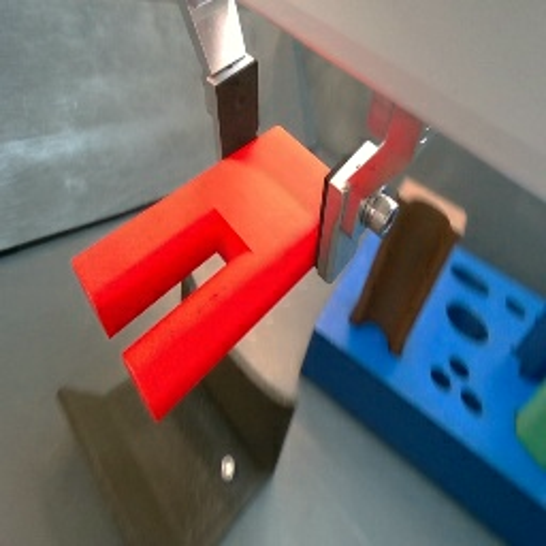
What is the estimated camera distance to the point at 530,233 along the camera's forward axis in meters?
0.456

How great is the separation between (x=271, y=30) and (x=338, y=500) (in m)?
0.574

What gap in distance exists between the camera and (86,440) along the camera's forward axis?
0.207 metres

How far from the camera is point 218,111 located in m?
0.142

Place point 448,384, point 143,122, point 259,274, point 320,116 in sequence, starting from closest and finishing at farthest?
point 259,274
point 448,384
point 143,122
point 320,116

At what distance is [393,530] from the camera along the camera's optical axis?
250mm

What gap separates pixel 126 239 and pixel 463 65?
0.367ft

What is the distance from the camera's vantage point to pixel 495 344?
12.77 inches

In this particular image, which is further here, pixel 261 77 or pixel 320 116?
pixel 320 116

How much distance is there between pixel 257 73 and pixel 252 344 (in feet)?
0.722

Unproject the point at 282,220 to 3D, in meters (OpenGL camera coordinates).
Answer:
(0.006, 0.016, -0.134)

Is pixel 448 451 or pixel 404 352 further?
pixel 404 352

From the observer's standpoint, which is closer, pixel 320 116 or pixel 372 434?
pixel 372 434

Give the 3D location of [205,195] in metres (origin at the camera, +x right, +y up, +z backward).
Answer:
(-0.025, 0.024, -0.139)

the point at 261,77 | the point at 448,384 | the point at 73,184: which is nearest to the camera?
the point at 448,384

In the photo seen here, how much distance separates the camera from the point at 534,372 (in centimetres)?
29.8

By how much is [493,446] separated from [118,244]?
0.283m

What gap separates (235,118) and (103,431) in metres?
0.182

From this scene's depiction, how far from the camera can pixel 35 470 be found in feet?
0.737

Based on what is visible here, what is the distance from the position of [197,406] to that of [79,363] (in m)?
0.104

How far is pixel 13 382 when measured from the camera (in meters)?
0.256

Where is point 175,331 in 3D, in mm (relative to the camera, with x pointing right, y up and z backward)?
(-30, -15, -109)

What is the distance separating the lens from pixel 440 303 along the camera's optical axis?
0.345 meters
